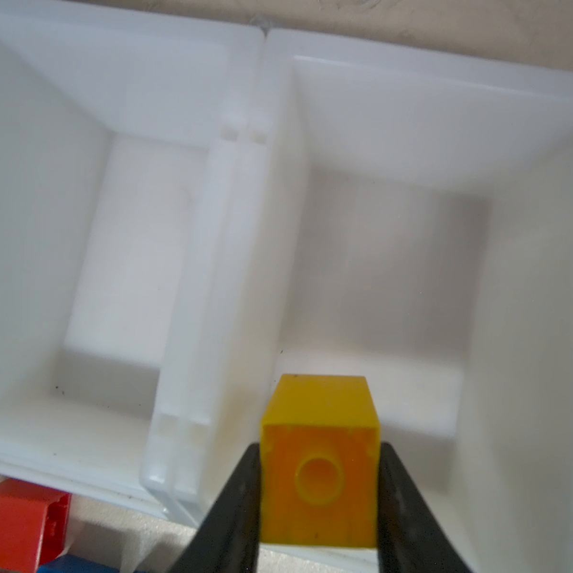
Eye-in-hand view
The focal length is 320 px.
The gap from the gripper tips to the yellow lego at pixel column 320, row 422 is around 0.9 in.
